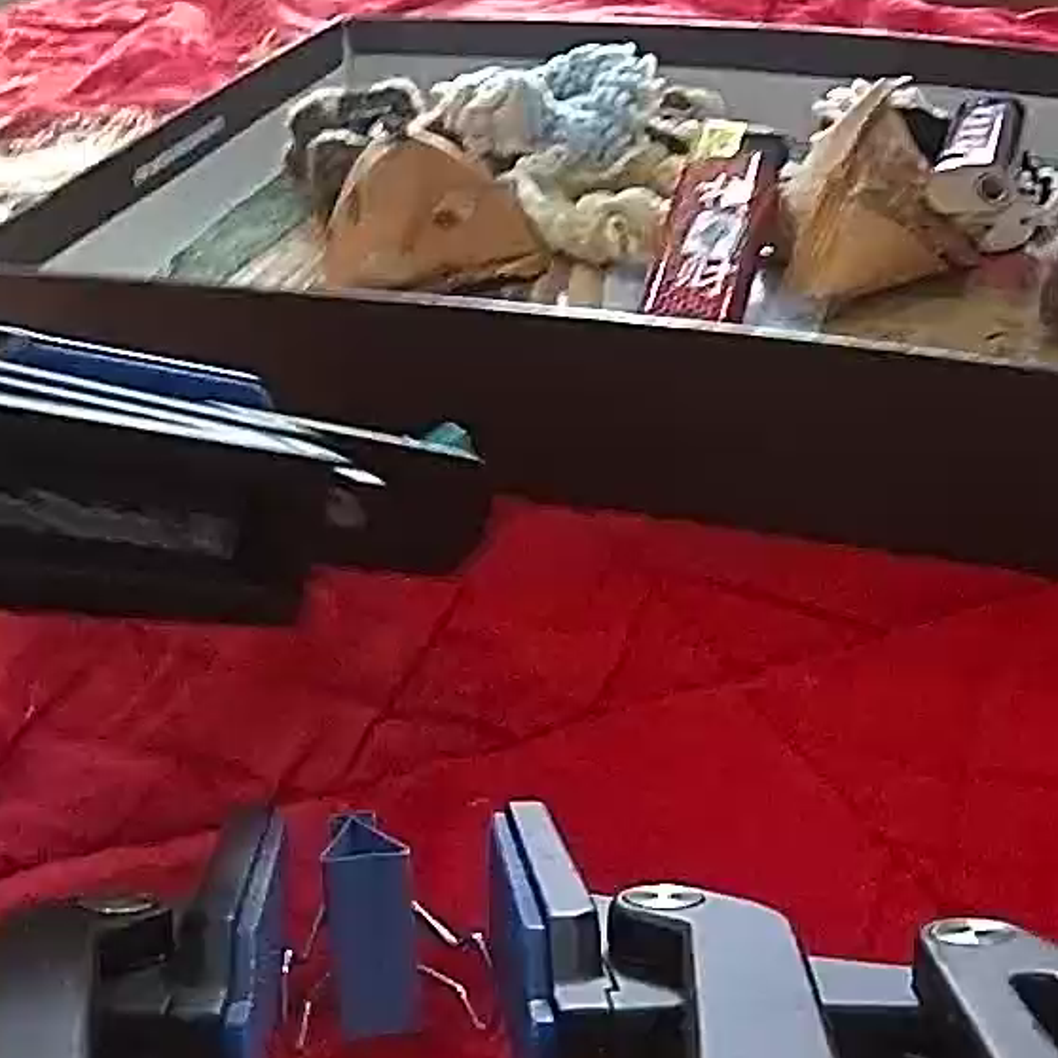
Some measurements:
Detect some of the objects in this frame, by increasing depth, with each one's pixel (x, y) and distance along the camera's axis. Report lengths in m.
1. red snack wrapper: [725, 203]; 0.332 m
2. light blue crochet toy: [590, 109]; 0.377 m

